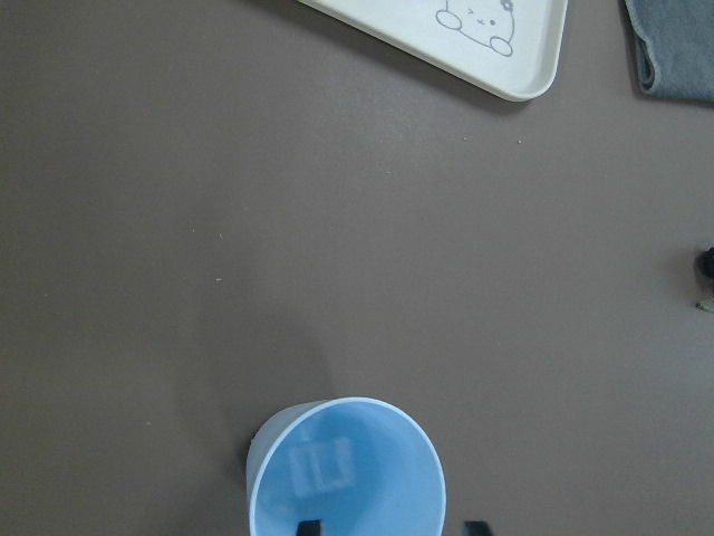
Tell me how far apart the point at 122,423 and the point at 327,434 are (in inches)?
3.85

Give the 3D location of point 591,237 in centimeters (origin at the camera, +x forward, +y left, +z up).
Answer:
(35.7, -16.1, 2.3)

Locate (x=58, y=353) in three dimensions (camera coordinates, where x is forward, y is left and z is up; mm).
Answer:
(237, 137, -38)

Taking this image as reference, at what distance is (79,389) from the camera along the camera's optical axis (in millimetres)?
238

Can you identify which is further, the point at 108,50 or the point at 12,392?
the point at 108,50

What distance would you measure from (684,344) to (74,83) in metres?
0.419

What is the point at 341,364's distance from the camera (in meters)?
0.282

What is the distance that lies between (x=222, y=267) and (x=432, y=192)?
0.134m

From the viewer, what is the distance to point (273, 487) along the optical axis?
0.836 ft

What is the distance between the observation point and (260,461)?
0.192m

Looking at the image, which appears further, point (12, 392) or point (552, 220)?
point (552, 220)

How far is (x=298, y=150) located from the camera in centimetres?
29.2

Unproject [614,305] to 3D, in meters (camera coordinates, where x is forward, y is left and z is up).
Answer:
(0.355, -0.176, -0.024)

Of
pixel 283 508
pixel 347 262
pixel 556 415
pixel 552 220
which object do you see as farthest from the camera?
pixel 552 220

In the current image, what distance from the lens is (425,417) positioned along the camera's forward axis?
0.295 metres

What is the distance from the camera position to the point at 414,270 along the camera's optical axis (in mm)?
306

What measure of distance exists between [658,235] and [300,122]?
273mm

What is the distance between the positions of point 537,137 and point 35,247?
1.000 feet

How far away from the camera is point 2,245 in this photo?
0.773 feet

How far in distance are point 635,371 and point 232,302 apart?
0.894ft

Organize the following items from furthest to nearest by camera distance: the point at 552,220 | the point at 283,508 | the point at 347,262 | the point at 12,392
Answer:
the point at 552,220, the point at 347,262, the point at 283,508, the point at 12,392

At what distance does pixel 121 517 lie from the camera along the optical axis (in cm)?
23.5
